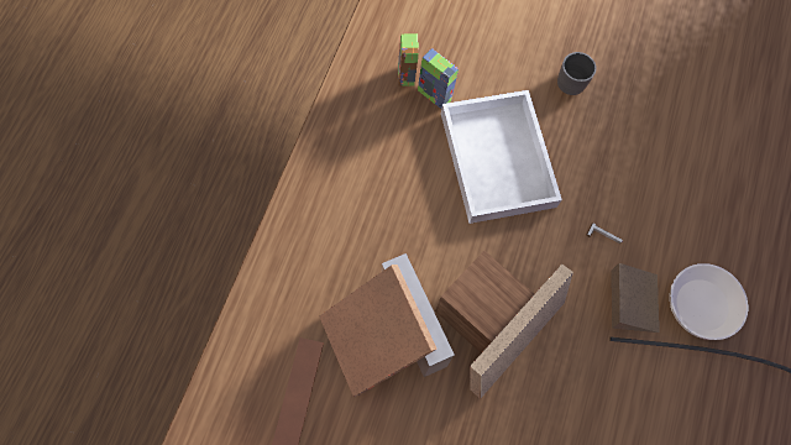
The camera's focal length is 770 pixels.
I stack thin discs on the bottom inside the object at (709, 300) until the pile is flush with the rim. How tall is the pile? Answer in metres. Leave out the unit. 0.019
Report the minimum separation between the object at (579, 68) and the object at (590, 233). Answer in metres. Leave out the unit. 0.188
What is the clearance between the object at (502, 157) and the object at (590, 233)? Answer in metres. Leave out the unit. 0.048
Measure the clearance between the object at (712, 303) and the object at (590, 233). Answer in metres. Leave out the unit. 0.078
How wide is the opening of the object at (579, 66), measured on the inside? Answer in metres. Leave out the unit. 0.041
